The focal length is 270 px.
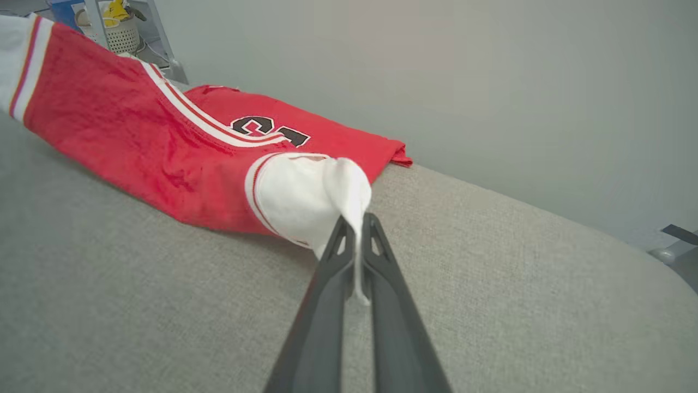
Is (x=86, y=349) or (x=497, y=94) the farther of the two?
(x=497, y=94)

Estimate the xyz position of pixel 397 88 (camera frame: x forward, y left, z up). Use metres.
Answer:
(0.474, -0.087, 0.190)

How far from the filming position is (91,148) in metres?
0.236

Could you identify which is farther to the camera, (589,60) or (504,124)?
(504,124)

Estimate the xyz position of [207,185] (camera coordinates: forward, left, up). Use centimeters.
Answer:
(21.8, 11.5, 0.8)

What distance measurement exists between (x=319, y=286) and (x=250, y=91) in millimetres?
690

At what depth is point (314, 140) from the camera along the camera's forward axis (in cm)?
34.0

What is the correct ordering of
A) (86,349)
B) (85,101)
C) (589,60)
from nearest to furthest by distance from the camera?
(86,349)
(85,101)
(589,60)

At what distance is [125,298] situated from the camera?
0.617 feet

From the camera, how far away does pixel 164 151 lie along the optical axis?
250mm

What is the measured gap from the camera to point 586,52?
324 millimetres

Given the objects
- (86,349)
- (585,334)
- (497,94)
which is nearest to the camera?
(86,349)

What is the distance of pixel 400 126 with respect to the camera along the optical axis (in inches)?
20.57

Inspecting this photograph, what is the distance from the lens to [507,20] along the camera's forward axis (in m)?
0.342

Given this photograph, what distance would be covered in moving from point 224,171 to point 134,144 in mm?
121

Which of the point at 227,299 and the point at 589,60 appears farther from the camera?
the point at 589,60

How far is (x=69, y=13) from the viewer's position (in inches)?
47.79

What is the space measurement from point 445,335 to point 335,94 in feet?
1.561

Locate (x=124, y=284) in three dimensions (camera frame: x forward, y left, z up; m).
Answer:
(0.194, 0.167, -0.067)

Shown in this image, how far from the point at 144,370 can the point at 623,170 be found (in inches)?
24.05

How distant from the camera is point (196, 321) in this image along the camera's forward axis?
184mm

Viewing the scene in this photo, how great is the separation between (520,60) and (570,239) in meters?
0.249

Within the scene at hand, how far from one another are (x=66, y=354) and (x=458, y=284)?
286 millimetres
